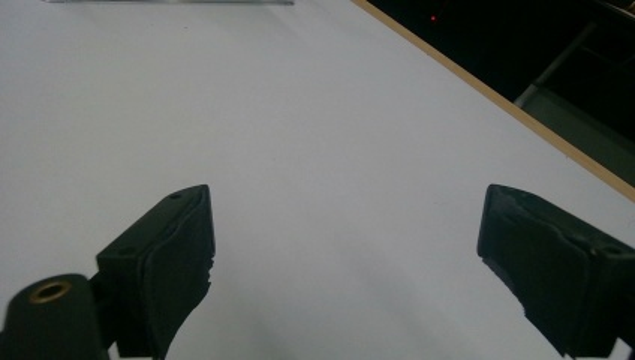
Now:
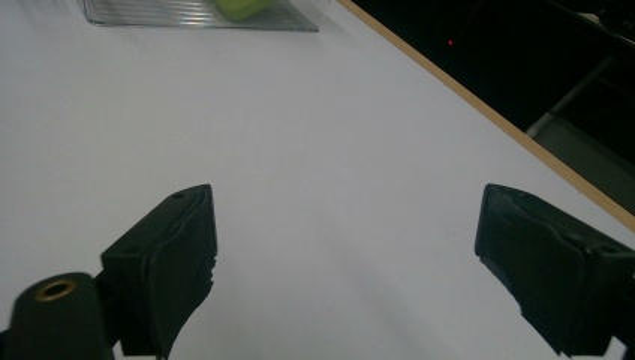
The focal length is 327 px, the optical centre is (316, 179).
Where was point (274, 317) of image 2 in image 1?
[259, 302]
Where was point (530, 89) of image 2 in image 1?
[515, 61]
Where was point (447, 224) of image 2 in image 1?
[437, 195]
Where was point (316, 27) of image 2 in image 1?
[292, 1]
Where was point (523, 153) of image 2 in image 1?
[511, 121]
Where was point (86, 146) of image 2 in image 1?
[41, 132]
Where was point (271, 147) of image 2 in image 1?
[249, 125]
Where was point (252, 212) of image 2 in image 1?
[230, 193]
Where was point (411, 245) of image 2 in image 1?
[401, 219]
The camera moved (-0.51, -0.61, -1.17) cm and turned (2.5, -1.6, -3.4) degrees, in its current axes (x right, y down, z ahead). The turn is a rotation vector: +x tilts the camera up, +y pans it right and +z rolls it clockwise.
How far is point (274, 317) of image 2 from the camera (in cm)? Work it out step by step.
Same point in image 1: (259, 302)
Lens distortion: small
Corrected for the turn = (259, 302) rotated by (-2.5, 1.6, 3.4) degrees = (260, 315)
Parallax in x = 260 - 274 = -14 px
Pixels from centre = 260 - 316 = -56 px
Depth = (focal length * move right - pixels from centre * move ahead) / parallax = (327 * (-0.51) - (-56) * (-1.17)) / (-14) = (-166.77 - 65.52) / (-14) = -232.29 / (-14) = 16.6 cm
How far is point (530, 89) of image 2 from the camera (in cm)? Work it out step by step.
Same point in image 1: (515, 61)
Lens distortion: small
Corrected for the turn = (515, 61) rotated by (-2.5, 1.6, 3.4) degrees = (531, 87)
Parallax in y = 87 - 89 = -2 px, too small to triangulate
Depth ~ 144.3 cm
